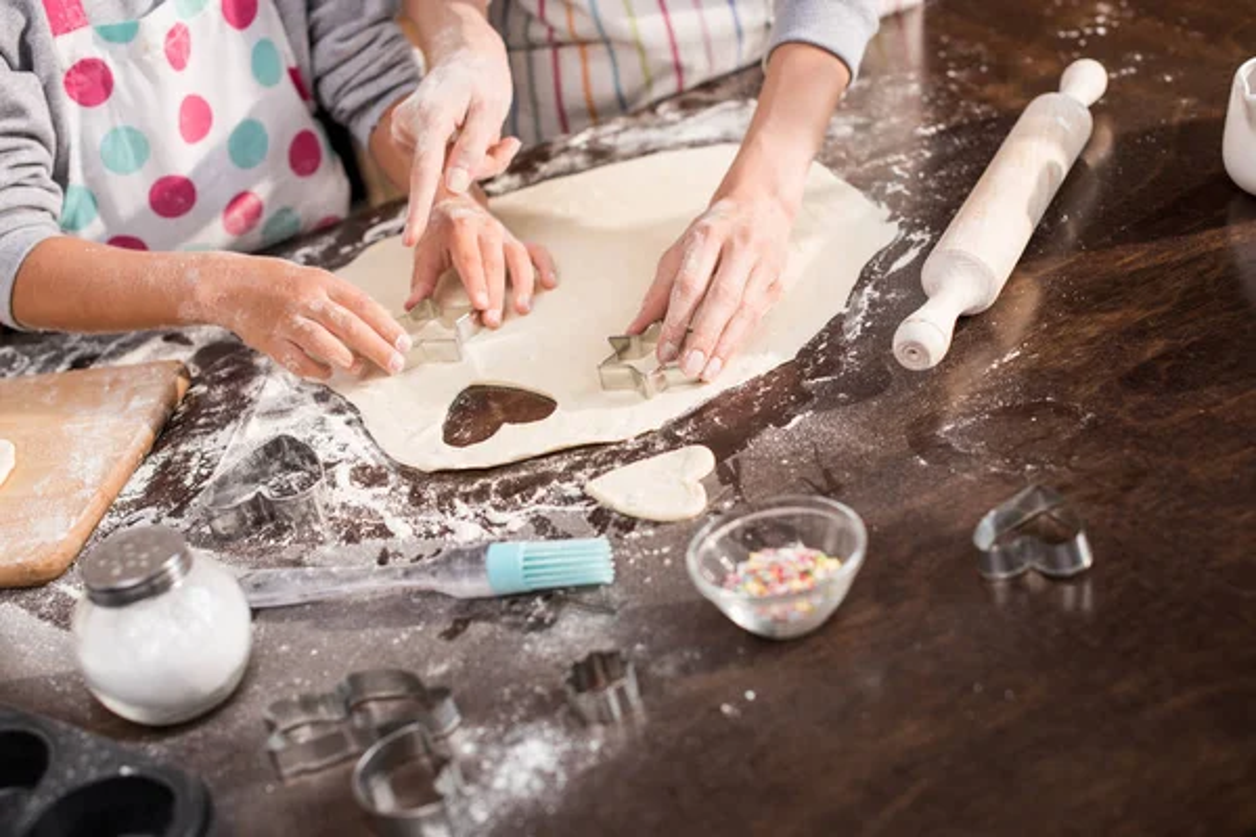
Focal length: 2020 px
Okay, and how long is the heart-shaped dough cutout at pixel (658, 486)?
7.4 centimetres
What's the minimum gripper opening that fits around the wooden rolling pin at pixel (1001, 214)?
4.7 centimetres
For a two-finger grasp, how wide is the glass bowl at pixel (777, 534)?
9.9 centimetres
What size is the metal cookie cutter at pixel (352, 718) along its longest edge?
9.9 centimetres
